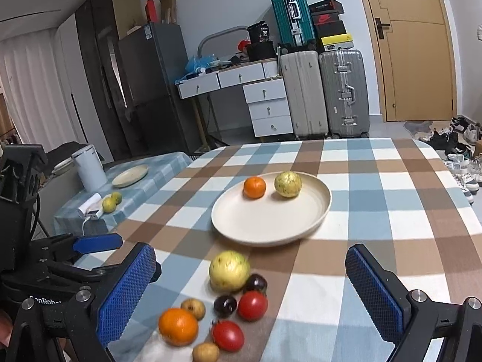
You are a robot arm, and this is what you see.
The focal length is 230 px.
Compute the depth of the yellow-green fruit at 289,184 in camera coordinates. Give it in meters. 0.389 meters, roughly.
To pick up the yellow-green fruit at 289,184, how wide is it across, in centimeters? Just about 4.6 centimeters.
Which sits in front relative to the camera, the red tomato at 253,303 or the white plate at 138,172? The nearer one is the red tomato.
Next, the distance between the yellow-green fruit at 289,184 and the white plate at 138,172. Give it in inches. Straight line: 34.1 inches.
